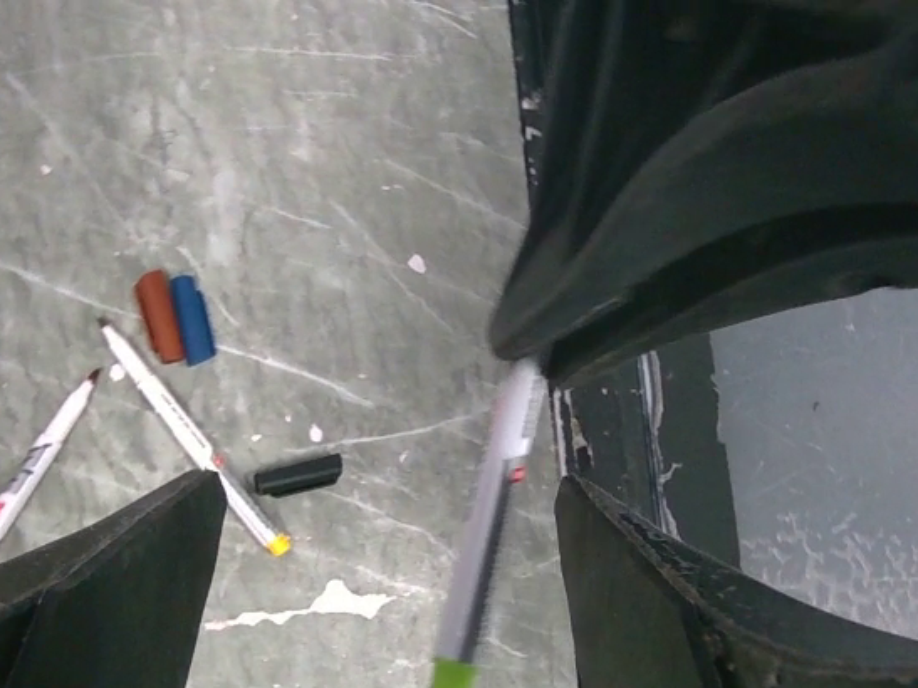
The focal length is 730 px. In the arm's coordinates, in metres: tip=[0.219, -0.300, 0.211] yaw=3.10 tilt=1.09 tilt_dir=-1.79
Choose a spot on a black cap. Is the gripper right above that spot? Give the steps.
Black cap: at (299, 477)
Going straight down, the gripper lands at: (262, 511)
Gap right in the image ≈ 0.016 m
Gap up in the image ≈ 0.017 m
Image right, in the arm's axes = (cos(yaw), sin(yaw)) = (cos(3.10), sin(3.10)) = (-0.999, 0.042)
Image up, in the arm's axes = (-sin(yaw), cos(yaw)) = (-0.042, -0.999)
Move = gap right × image right + gap up × image up = 0.016 × (-0.999, 0.042) + 0.017 × (-0.042, -0.999) = (-0.017, -0.016) m
Goal = tip + move = (0.219, -0.300) + (-0.017, -0.016) = (0.202, -0.316) m
Distance to move = √((-0.017)² + (-0.016)²) = 0.023 m
Lined up (within 0.02 m)? 0.023 ≥ 0.02, so no
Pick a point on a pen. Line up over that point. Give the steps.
Pen: at (266, 532)
Going straight down, the gripper lands at: (262, 511)
Gap right in the image ≈ 0.002 m
Gap up in the image ≈ -0.009 m
Image right, in the arm's axes = (cos(yaw), sin(yaw)) = (cos(3.10), sin(3.10)) = (-0.999, 0.042)
Image up, in the arm's axes = (-sin(yaw), cos(yaw)) = (-0.042, -0.999)
Move = gap right × image right + gap up × image up = 0.002 × (-0.999, 0.042) + (-0.009) × (-0.042, -0.999) = (-0.002, 0.009) m
Goal = tip + move = (0.219, -0.300) + (-0.002, 0.009) = (0.217, -0.291) m
Distance to move = √((-0.002)² + 0.009²) = 0.009 m
Lined up to begin with (within 0.02 m)? 0.009 < 0.02, so yes
